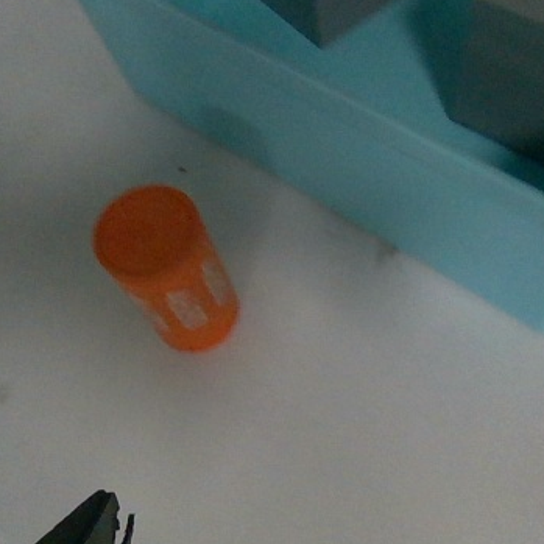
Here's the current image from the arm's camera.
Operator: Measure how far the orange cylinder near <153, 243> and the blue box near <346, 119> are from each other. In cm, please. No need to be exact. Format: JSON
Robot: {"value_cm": 9}
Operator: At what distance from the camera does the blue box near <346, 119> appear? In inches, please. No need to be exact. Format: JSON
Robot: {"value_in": 10}
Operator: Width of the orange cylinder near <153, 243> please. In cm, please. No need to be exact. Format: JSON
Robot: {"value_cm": 4}
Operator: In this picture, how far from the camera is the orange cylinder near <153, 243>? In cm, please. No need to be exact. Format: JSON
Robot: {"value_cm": 25}
